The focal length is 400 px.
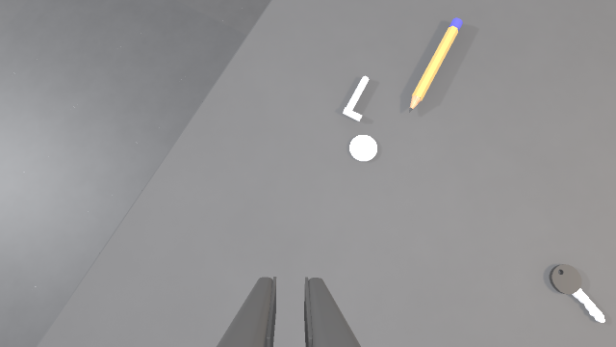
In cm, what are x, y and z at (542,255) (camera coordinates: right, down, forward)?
(18.1, 6.3, 30.5)

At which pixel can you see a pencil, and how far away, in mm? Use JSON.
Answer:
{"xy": [435, 63], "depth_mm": 339}

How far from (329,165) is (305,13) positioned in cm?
14.6

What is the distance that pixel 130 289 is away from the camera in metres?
0.304

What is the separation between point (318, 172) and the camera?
32.5cm

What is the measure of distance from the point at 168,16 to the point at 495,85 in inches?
38.20

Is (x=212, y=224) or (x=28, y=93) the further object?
(x=28, y=93)

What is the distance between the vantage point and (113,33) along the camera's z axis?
106.2 centimetres

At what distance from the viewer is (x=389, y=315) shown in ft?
0.972

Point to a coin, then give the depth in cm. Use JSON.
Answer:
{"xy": [363, 147], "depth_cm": 32.8}

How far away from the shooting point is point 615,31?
1.160ft

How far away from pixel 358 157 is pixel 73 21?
3.554 ft

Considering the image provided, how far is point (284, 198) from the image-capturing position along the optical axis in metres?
0.320

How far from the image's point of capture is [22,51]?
3.453ft

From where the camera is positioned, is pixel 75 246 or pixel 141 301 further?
pixel 75 246

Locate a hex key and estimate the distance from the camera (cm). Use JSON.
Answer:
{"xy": [354, 99], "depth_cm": 33.5}

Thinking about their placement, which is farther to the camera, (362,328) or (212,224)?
(212,224)

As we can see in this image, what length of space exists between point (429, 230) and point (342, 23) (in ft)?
0.651

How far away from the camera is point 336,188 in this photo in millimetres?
322

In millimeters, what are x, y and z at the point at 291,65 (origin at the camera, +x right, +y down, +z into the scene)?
(-15, -96, 351)
